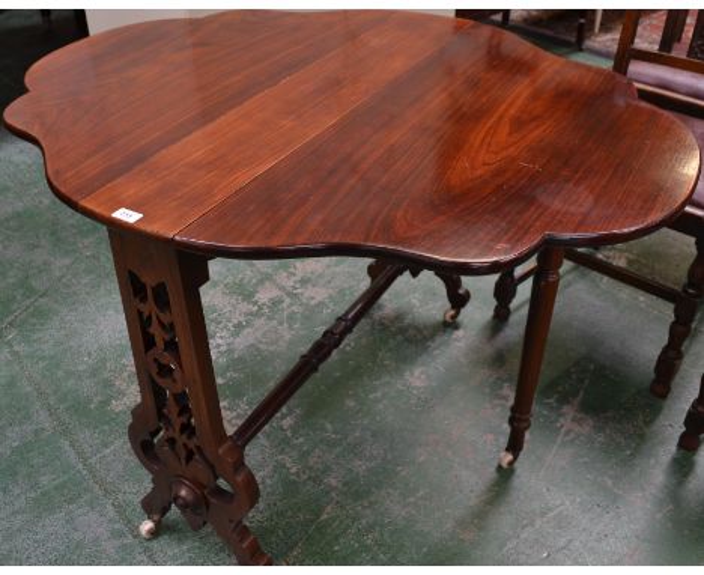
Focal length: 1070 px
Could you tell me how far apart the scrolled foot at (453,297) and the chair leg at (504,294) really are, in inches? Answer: 5.3 inches
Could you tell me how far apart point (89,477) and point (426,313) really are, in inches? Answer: 38.8 inches
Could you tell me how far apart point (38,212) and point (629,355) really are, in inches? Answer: 72.3 inches
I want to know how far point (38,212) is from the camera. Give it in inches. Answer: 131.8 inches
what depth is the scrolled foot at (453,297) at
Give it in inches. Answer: 111.7 inches
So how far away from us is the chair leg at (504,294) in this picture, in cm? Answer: 282.1 centimetres
